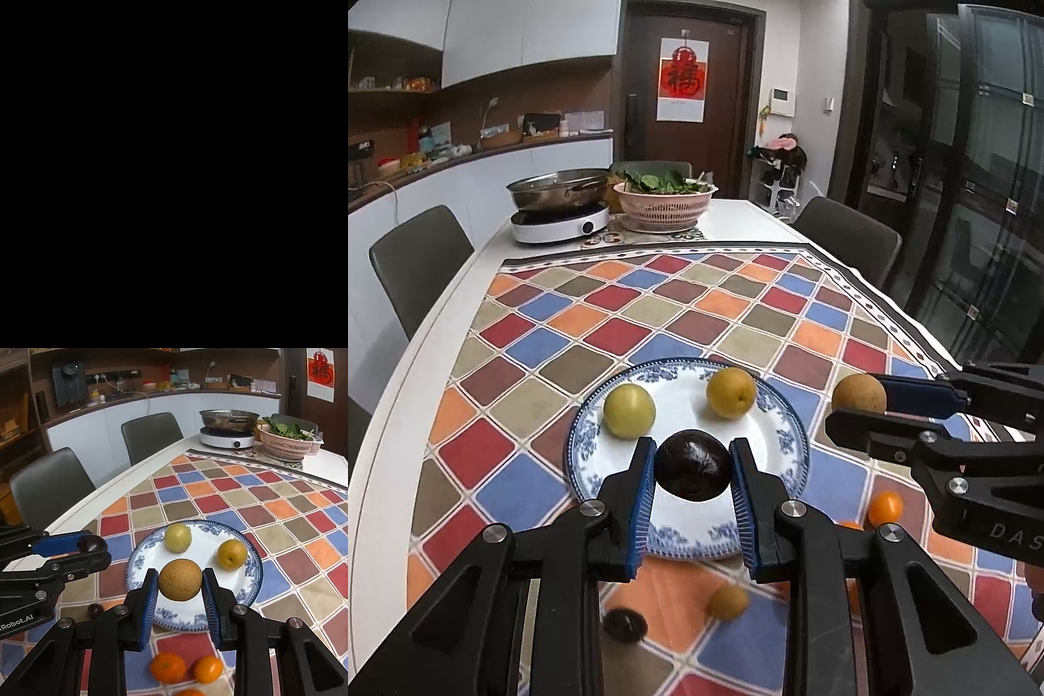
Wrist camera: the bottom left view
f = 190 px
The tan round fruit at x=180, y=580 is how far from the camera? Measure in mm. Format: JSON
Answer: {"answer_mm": 102}
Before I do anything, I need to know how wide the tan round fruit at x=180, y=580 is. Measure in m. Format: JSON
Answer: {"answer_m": 0.026}
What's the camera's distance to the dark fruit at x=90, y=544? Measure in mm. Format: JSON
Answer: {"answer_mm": 145}
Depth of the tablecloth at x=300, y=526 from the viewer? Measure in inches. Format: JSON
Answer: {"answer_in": 14.0}
